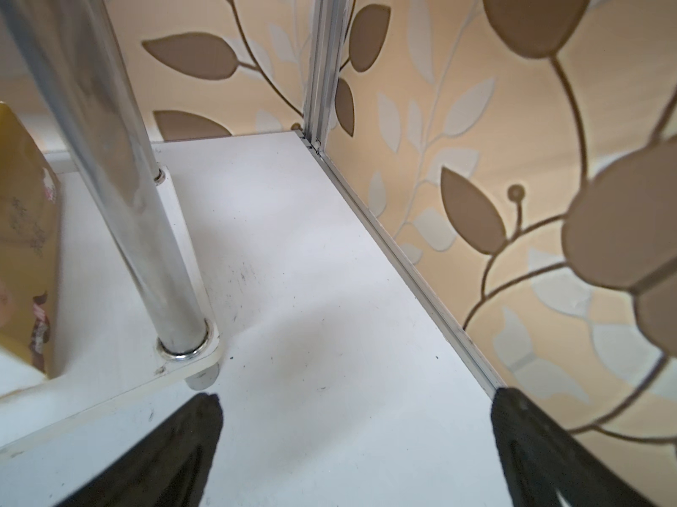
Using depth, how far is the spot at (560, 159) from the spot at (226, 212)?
35.3 centimetres
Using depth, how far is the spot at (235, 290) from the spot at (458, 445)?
25.2 centimetres
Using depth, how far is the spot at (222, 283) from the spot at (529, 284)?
30.5 centimetres
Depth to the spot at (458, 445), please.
25.3 centimetres
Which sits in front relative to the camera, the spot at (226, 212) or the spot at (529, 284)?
the spot at (529, 284)
